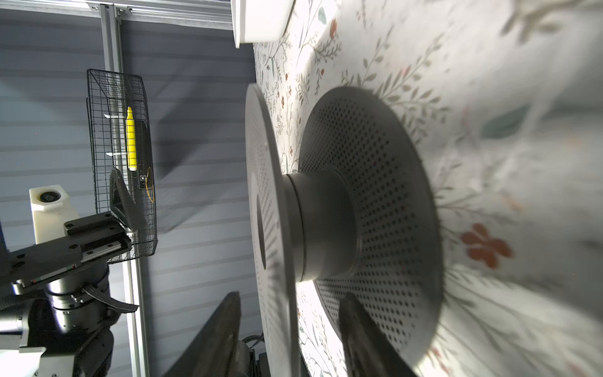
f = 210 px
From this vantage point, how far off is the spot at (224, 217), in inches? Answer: about 25.1in
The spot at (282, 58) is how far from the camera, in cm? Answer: about 31.4cm
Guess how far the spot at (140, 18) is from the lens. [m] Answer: about 0.578m
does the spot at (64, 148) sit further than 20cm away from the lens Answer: yep
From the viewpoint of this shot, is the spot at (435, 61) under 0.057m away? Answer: nope
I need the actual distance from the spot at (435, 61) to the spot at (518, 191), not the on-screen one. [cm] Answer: about 5.3cm
